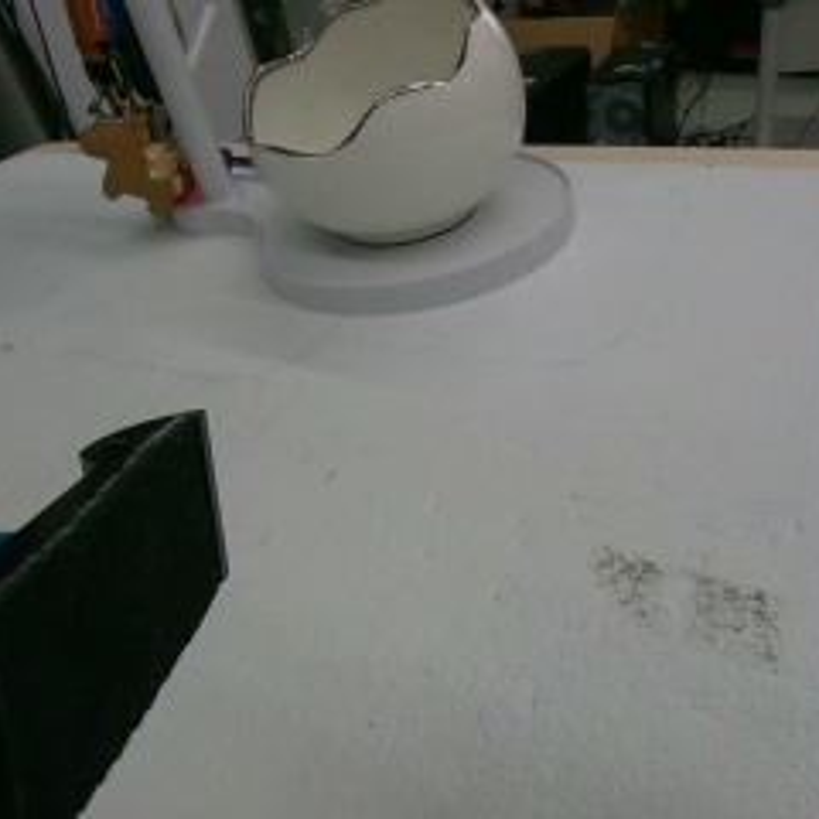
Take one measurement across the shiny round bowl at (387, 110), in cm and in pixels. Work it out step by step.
Real size ~ 13.3 cm
Edge pixels: (247, 122), (523, 122)
Size in pixels = 523 - 247 = 276 px
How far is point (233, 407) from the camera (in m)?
0.30
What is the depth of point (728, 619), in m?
0.19
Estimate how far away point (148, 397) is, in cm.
31.1
